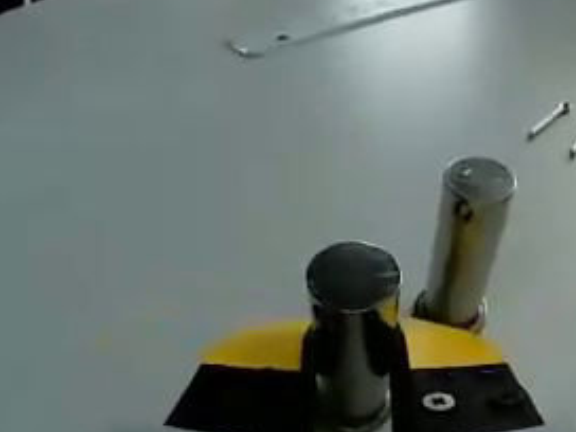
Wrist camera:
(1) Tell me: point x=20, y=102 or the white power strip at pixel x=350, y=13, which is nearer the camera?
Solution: Point x=20, y=102
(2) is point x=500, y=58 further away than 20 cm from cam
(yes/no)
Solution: Yes
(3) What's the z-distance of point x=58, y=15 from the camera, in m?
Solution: 0.561 m
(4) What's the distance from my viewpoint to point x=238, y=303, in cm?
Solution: 17.1 cm
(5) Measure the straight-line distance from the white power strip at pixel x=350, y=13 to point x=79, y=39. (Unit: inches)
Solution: 12.1 in
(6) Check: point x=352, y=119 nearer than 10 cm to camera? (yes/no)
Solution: No
